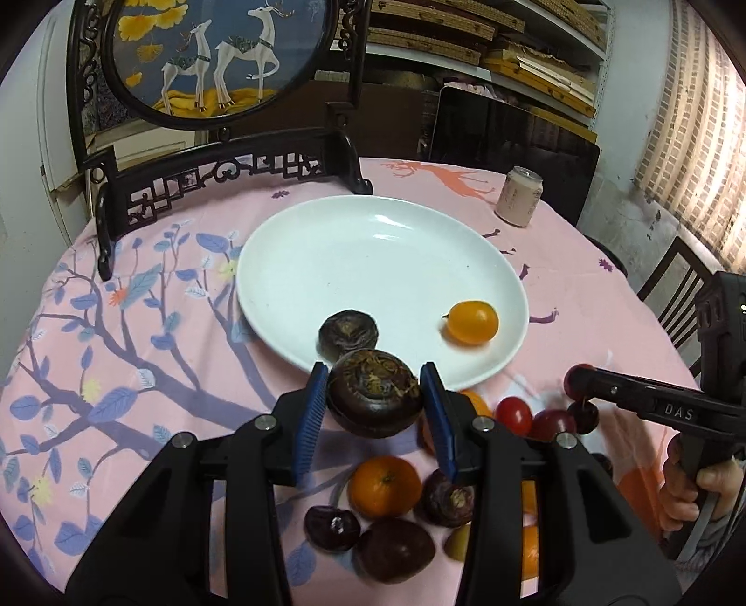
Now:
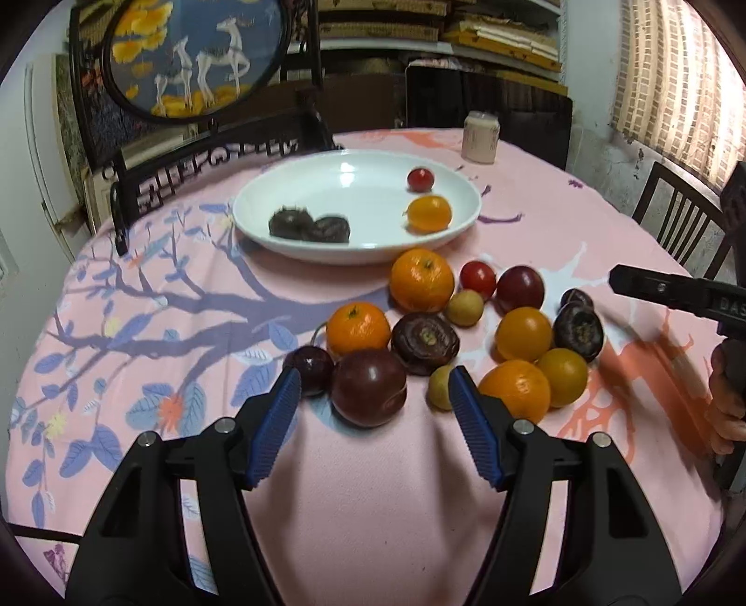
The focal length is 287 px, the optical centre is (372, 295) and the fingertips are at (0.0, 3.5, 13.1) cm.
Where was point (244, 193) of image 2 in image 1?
[252, 241]
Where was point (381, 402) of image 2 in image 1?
[408, 572]
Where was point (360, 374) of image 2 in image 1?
[391, 549]
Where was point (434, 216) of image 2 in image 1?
[479, 329]
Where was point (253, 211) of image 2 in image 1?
[261, 275]
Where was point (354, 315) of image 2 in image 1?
[387, 482]
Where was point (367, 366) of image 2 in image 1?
[398, 546]
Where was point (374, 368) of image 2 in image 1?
[405, 547]
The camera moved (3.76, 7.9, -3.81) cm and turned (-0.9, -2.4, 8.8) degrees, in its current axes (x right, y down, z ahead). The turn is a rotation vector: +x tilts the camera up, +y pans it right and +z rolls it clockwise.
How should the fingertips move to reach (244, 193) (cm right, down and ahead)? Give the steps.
Match in image 1: (252, 241)
Lens distortion: too large to triangulate
Depth: about 27.4 cm
Right of the camera: about -13.9 cm
Down from the camera: about -11.1 cm
Offset = (right, down, depth) - fingertips = (-13.9, -11.1, 27.4) - (0.0, 3.5, 13.1) = (-13.9, -14.6, 14.3) cm
Between the fingers? no
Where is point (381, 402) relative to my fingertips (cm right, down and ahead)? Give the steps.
Match in image 1: (408, 572)
Lens distortion: too large to triangulate
Depth: about 12.6 cm
Right of the camera: about 0.4 cm
Down from the camera: about 4.9 cm
Offset = (right, down, depth) - fingertips = (0.4, 4.9, 12.6) - (0.0, 3.5, 13.1) = (0.4, 1.4, -0.5) cm
Between the fingers? maybe
